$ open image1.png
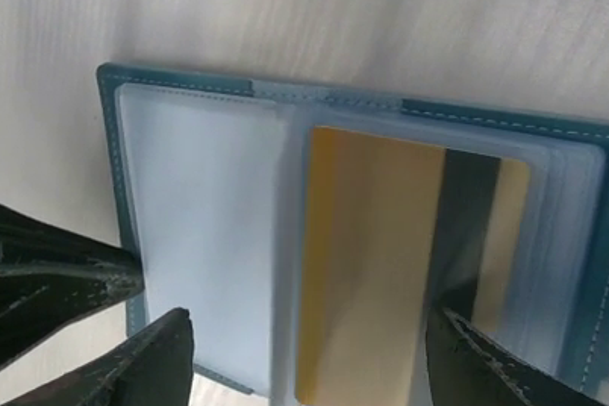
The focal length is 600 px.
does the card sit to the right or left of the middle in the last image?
Right.
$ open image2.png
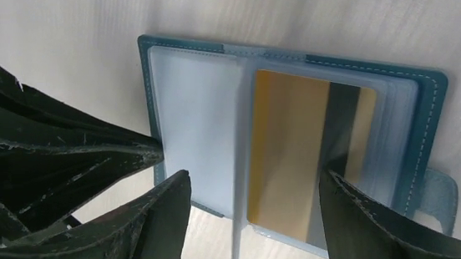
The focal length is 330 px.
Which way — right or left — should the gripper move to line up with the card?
Right.
